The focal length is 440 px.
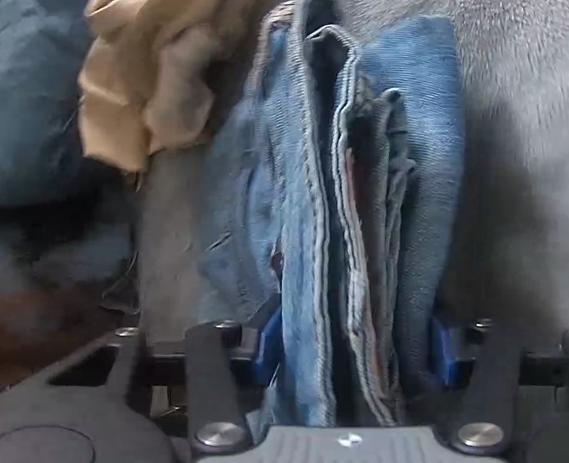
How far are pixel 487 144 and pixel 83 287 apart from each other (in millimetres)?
602

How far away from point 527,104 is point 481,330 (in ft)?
0.323

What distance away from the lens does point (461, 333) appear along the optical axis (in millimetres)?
95

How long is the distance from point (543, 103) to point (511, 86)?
0.054 feet

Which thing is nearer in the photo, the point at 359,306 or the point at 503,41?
the point at 359,306

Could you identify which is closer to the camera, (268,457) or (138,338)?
(268,457)

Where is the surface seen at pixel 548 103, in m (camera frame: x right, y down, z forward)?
(0.095, -0.047, 0.136)

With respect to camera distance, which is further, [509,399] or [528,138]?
[528,138]

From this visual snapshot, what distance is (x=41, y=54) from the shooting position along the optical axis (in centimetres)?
50.1

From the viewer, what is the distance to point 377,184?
11.7 centimetres

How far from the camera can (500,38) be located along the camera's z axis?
0.152 m

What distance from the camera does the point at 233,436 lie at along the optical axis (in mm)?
65

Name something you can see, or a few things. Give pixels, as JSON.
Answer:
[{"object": "blue quilt", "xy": [6, 72]}]

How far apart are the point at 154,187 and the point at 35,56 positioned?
26.4cm

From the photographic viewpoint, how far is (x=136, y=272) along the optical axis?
585 mm

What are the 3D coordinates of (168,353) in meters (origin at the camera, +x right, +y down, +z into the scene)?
(-0.026, 0.026, 0.091)

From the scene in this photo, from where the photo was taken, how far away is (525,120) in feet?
0.475

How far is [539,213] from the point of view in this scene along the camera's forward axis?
14.1 cm
